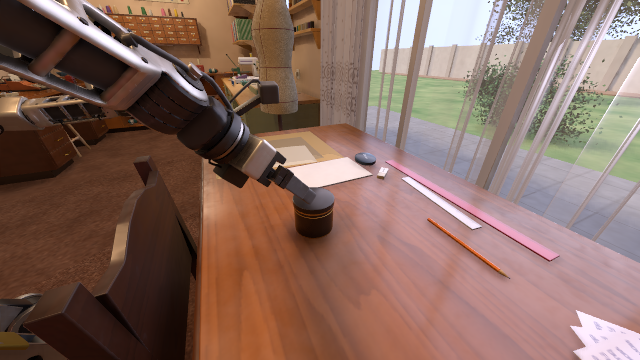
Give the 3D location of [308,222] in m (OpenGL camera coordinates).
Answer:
(-0.022, -0.081, -0.432)

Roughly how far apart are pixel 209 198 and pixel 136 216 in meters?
0.227

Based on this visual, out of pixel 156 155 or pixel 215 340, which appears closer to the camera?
pixel 215 340

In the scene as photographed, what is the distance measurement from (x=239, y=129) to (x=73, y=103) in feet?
1.872

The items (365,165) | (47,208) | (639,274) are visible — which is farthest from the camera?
(47,208)

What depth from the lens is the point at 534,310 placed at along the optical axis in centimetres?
32.4

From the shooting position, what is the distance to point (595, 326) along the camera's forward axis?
0.304 metres

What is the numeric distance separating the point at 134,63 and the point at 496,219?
0.650 meters

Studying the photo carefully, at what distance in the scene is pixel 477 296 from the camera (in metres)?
0.343

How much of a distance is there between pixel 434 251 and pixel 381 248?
0.321 feet

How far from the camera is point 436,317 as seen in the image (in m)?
0.315

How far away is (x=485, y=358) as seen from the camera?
0.894 feet

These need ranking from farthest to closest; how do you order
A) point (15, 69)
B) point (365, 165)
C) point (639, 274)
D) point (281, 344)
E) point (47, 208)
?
point (47, 208) > point (365, 165) > point (639, 274) > point (281, 344) > point (15, 69)

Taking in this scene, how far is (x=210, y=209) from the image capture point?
1.763 feet

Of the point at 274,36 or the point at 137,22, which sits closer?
the point at 274,36

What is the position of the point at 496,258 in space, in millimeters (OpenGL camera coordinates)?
(319, -142, -408)

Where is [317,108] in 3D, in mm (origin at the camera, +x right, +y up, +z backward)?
(-21, 601, -1895)

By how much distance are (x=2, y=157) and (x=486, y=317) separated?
3662mm

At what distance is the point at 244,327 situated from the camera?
303 mm

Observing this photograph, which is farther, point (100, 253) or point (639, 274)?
point (100, 253)

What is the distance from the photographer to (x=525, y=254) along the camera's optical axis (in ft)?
1.366

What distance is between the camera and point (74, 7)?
0.477 feet

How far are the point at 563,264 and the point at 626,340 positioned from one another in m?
0.127
